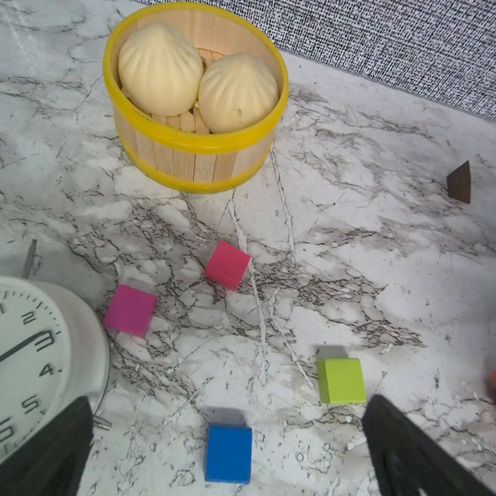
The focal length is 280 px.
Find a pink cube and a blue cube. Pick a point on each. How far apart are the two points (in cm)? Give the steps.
Pink cube: pixel (131, 311), depth ≈ 20.7 cm
Blue cube: pixel (227, 466), depth ≈ 18.2 cm
Offset across the image ≈ 11.5 cm
Depth offset = 20.7 - 18.2 = 2.5 cm
Distance = √(offset across the image² + depth offset²) = √(11.5² + 2.5²) = 11.8 cm
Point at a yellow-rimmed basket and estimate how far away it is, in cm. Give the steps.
Position in the image: (194, 160)
Opposite edges: (103, 64), (275, 127)
Size in pixels = √((275 - 103)² + (127 - 64)²) = 183 px
Physical size ≈ 14.9 cm
Depth = focal length × physical size / size in pixels = 280 × 14.9 / 183 = 22.8 cm
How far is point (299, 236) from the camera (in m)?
0.271
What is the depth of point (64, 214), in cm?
24.2
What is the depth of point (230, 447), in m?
0.186
